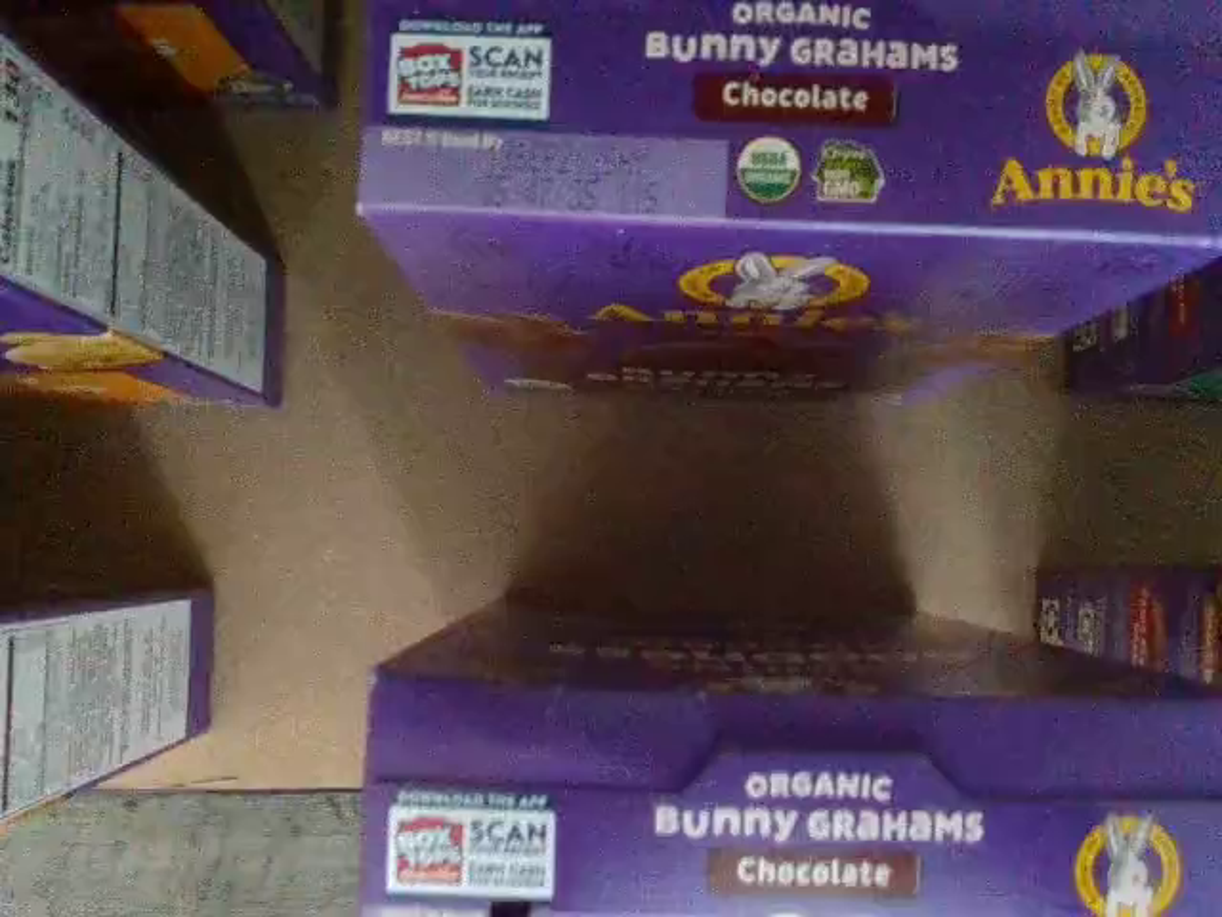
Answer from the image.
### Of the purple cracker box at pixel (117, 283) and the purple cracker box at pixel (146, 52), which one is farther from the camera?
The purple cracker box at pixel (146, 52).

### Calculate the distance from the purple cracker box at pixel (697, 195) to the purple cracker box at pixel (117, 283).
~14.1 centimeters.

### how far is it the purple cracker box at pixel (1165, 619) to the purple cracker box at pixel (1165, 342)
~7.9 centimeters.

